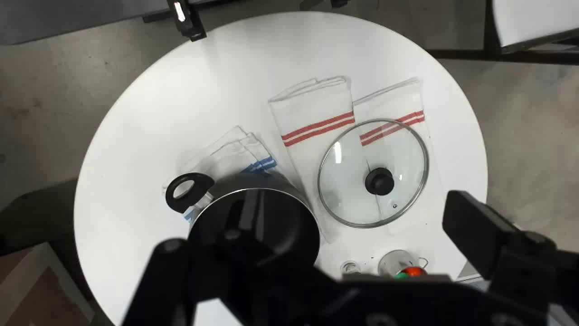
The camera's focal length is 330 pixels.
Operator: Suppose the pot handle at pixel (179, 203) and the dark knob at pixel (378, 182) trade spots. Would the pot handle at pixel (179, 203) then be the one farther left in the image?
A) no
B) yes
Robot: A
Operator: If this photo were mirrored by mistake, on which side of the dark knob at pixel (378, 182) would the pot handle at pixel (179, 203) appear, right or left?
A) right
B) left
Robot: A
